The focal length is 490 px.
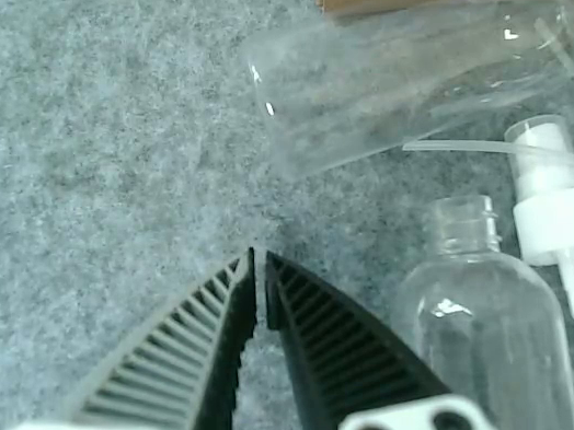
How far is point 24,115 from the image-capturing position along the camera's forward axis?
20.0cm

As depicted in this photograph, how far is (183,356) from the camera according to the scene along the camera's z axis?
0.099m

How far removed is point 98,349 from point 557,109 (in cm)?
18.2

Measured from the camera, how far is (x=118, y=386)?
9.2cm

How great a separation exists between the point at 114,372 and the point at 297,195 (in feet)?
0.328

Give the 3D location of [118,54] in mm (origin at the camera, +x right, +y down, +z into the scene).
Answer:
(-67, -64, 200)

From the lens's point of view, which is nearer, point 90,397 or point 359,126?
point 90,397

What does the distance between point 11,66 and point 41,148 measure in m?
0.039

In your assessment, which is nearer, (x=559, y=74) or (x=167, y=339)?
(x=167, y=339)

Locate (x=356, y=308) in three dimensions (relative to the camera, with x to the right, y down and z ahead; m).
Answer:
(0.016, 0.021, 0.112)

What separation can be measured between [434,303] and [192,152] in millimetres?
103

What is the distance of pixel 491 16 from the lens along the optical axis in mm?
161

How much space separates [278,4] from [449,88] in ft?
0.257

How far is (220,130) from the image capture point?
0.189 meters

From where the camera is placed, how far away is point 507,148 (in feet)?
0.554

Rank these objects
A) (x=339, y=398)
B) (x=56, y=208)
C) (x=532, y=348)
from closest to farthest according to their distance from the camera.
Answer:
(x=339, y=398), (x=532, y=348), (x=56, y=208)

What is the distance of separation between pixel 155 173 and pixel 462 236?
4.46 inches

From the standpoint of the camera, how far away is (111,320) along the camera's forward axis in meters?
0.181

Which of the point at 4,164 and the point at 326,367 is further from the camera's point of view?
the point at 4,164

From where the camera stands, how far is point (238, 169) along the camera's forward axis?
0.185m

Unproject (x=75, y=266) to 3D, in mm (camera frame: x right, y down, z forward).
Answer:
(-78, 19, 186)

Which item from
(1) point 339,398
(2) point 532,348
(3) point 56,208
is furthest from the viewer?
(3) point 56,208

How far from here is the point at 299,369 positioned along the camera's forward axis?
0.327ft
